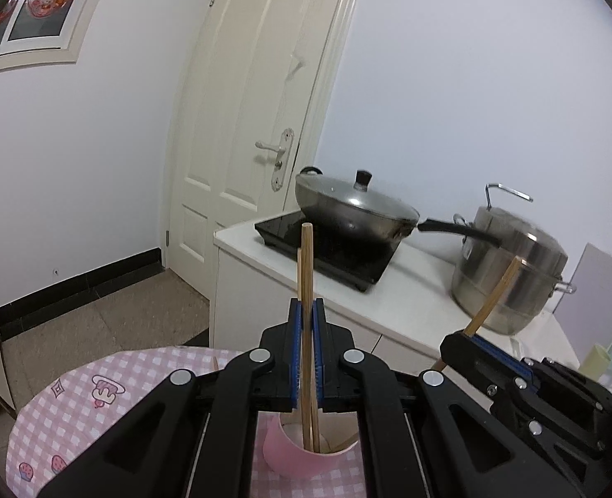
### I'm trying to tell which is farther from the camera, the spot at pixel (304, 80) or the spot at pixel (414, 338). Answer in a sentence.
The spot at pixel (304, 80) is more distant.

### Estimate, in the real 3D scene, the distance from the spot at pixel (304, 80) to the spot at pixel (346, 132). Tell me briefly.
276mm

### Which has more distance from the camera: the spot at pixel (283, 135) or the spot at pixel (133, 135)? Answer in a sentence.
That's the spot at pixel (133, 135).

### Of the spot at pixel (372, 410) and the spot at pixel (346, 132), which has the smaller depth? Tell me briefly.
the spot at pixel (372, 410)

